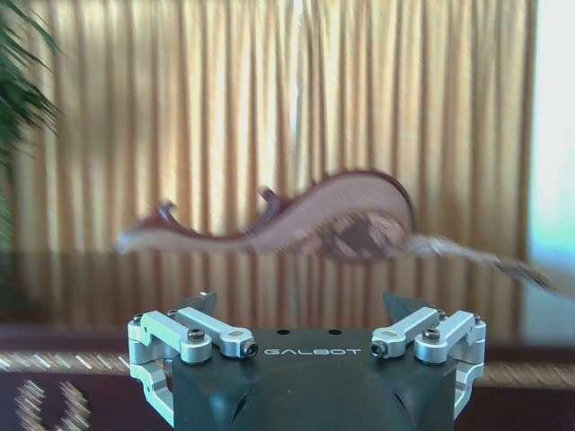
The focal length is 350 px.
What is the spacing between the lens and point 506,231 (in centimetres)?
244.0

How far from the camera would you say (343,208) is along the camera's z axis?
6.040 feet

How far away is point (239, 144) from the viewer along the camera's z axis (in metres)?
2.453

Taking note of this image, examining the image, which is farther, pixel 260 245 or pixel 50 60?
pixel 50 60

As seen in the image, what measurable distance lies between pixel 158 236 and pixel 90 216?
3.058 ft

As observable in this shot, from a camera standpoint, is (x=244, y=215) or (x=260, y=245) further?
(x=244, y=215)

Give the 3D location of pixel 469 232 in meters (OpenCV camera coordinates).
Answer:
(1.300, 0.101, 2.446)

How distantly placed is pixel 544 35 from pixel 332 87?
1207 mm

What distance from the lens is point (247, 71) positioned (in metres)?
2.422

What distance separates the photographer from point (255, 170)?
97.02 inches

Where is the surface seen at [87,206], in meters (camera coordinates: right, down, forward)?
(-1.410, -0.078, 2.510)

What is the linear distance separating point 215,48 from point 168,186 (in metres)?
1.009

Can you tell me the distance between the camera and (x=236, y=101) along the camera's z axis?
243.9 cm

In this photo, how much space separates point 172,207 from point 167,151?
69.8 centimetres

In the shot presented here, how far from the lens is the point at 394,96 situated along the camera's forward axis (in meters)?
2.425

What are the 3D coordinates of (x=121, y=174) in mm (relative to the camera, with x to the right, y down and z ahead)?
(-1157, -309, 2500)

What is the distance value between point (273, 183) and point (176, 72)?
1.034 m

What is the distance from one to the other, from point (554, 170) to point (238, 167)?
185.4 cm

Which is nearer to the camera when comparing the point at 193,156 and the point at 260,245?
the point at 260,245

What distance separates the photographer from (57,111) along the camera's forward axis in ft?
8.059

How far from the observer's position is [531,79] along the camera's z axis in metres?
2.351
